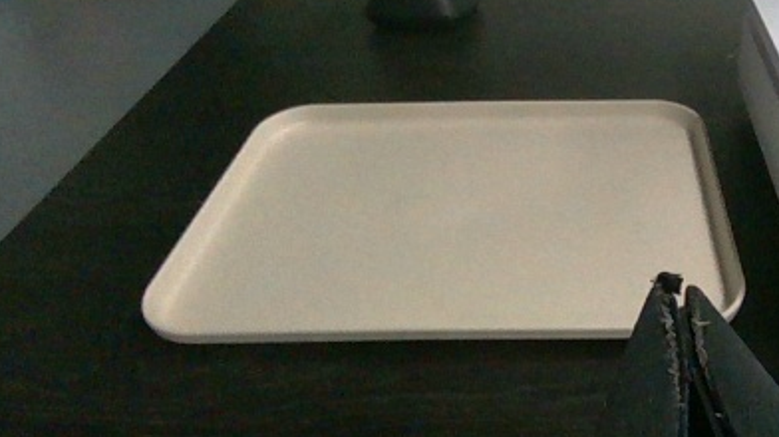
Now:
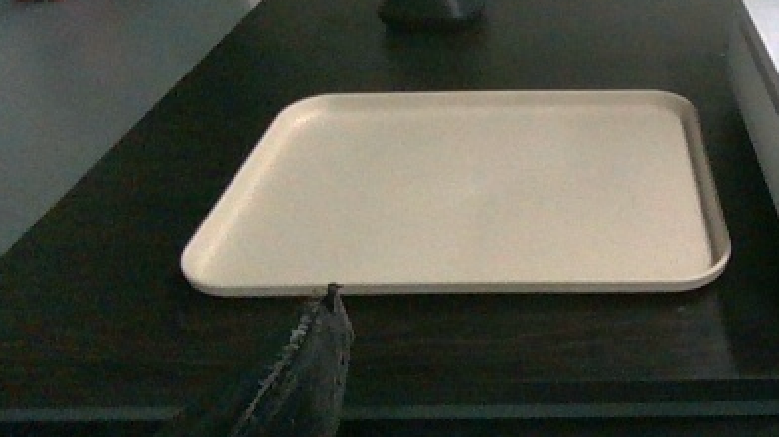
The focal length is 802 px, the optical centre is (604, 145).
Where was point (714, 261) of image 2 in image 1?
[727, 302]
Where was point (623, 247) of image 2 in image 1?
[625, 283]
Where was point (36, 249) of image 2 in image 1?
out of view
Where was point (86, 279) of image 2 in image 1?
[40, 320]
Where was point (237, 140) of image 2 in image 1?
[211, 155]
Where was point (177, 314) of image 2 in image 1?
[138, 364]
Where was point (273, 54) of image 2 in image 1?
[252, 57]
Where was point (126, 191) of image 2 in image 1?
[88, 216]
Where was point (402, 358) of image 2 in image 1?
[383, 417]
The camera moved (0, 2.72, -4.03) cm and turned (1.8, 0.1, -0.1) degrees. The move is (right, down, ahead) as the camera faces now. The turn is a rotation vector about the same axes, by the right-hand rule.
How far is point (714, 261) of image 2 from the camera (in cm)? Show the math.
Match in image 1: (727, 302)
Lens distortion: small
Without the rotation = (727, 302) rotated by (-1.8, -0.1, 0.1) degrees = (726, 329)
Disparity in y = 329 − 261 = 68 px
Pixels from centre = 329 − 145 = 184 px
Depth = (focal length × move down − pixels from centre × move ahead) ÷ disparity = (802 × 2.72 − 184 × (-4.03)) ÷ 68 = (2181.44 − (-741.52)) ÷ 68 = 2922.96 ÷ 68 = 43.0 cm
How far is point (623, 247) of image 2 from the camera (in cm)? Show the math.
Match in image 1: (625, 283)
Lens distortion: small
Without the rotation = (625, 283) rotated by (-1.8, -0.1, 0.1) degrees = (623, 309)
Disparity in y = 309 − 247 = 62 px
Pixels from centre = 309 − 145 = 164 px
Depth = (focal length × move down − pixels from centre × move ahead) ÷ disparity = (802 × 2.72 − 164 × (-4.03)) ÷ 62 = (2181.44 − (-660.92)) ÷ 62 = 2842.36 ÷ 62 = 45.8 cm
